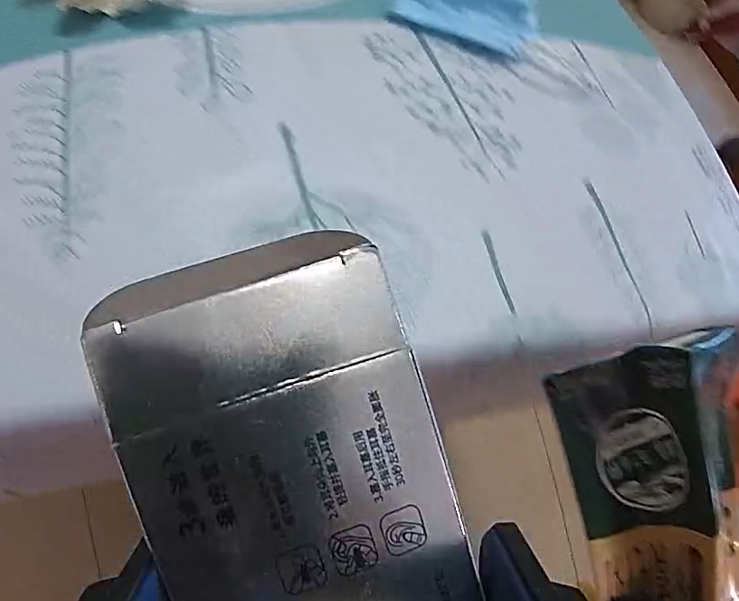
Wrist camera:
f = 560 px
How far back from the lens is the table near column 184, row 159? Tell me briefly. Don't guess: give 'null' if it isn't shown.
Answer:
Maybe 24.8 centimetres.
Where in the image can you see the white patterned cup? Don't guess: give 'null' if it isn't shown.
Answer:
null
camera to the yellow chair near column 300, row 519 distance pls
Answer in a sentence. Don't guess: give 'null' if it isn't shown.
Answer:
null
